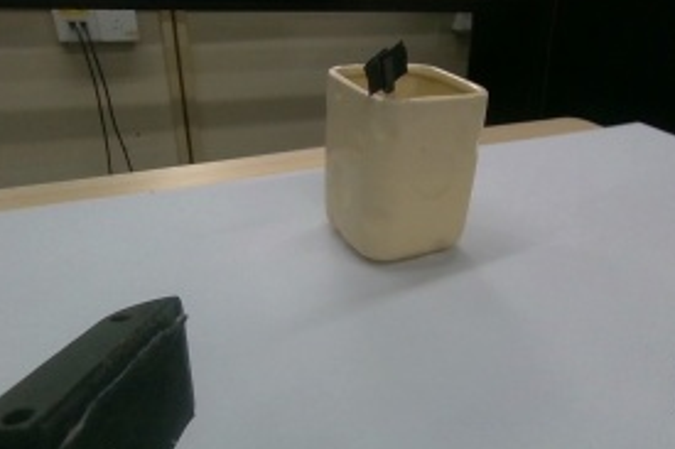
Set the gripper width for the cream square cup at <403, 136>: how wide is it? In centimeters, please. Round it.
about 9 centimeters
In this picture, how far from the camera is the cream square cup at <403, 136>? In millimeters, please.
about 297 millimeters
